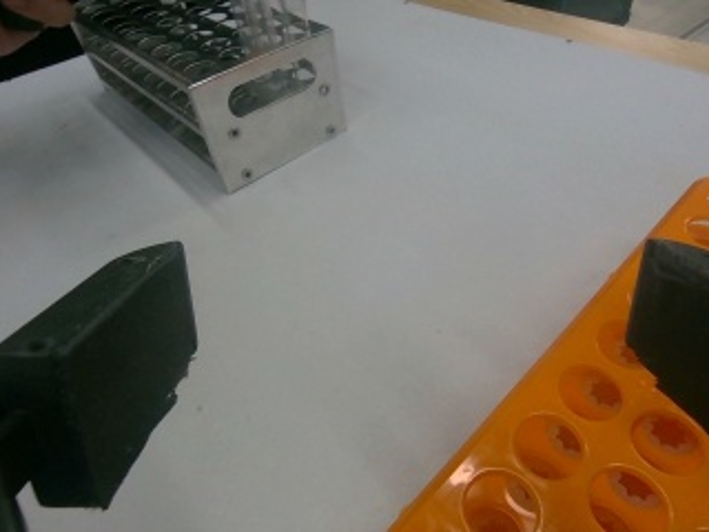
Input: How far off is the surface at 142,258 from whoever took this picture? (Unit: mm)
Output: about 84 mm
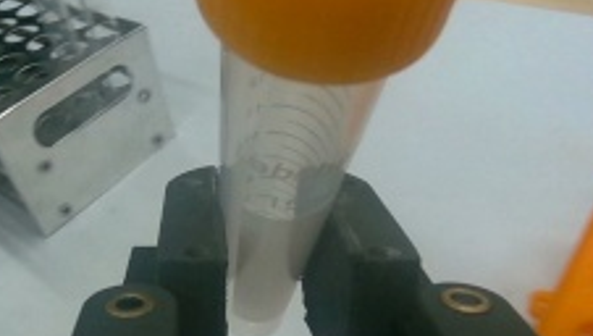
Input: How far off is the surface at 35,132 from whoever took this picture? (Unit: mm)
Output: about 275 mm
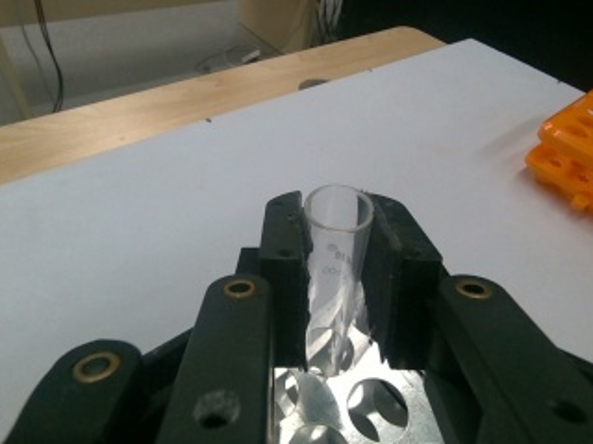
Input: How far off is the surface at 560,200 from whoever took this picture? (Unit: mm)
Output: about 318 mm
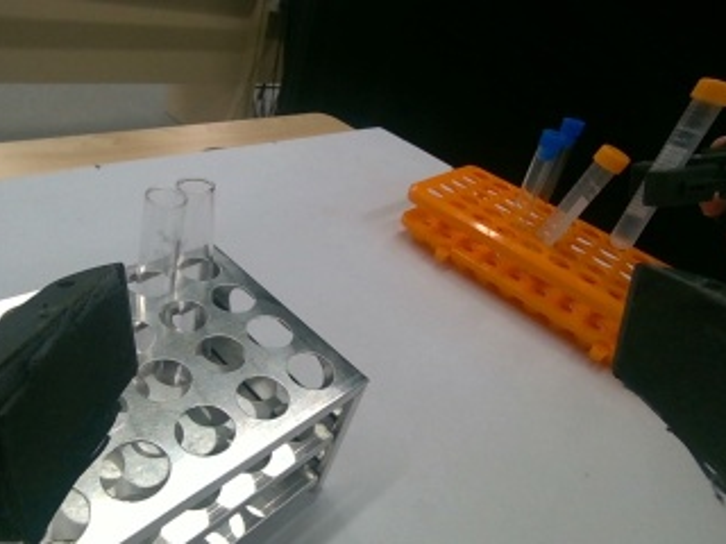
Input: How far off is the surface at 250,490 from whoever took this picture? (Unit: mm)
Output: about 168 mm
